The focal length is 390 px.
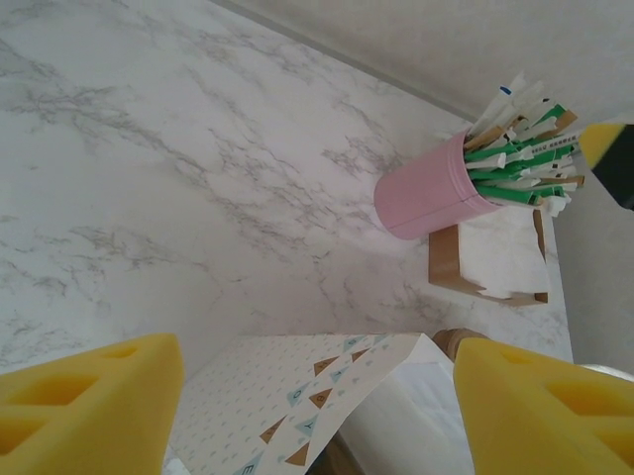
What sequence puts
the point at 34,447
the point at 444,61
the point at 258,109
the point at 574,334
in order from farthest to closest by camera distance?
the point at 574,334 → the point at 444,61 → the point at 258,109 → the point at 34,447

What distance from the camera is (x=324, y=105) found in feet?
1.81

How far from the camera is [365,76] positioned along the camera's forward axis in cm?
61.1

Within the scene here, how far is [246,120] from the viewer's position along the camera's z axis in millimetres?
481

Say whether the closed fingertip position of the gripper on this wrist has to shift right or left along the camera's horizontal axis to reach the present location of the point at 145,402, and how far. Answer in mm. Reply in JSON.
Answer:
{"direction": "left", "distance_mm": 35}

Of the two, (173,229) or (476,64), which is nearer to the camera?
(173,229)

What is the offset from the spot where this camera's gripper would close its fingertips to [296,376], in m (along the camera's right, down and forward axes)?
(-0.012, 0.050, 0.126)

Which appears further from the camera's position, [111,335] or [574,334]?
[574,334]

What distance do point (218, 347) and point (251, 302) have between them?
0.06 m

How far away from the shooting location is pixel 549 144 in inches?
15.50

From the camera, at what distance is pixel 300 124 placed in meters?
0.52

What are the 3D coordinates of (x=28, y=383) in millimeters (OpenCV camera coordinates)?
(-51, 26, 67)

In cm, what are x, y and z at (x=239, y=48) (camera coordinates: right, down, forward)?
(-9.9, -24.5, 50.2)

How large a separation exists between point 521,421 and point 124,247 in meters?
0.38

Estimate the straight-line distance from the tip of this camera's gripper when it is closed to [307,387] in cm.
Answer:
11.2

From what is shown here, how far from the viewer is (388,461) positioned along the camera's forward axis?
0.33m

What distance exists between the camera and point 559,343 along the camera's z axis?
700mm

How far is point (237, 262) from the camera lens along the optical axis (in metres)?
0.43

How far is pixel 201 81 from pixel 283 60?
0.13 metres

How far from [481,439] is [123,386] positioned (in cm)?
7.3

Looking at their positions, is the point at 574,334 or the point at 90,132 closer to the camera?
the point at 90,132

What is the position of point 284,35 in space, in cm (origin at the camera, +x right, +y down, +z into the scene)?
(-4.4, -28.8, 55.0)

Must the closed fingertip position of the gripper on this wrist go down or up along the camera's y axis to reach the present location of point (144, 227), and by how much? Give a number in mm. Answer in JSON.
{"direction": "up", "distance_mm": 39}

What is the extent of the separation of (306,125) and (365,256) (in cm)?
19.6

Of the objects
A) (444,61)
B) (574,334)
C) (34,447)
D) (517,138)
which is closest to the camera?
(34,447)

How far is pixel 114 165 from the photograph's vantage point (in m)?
0.39

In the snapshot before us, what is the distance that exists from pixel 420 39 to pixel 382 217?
0.923ft
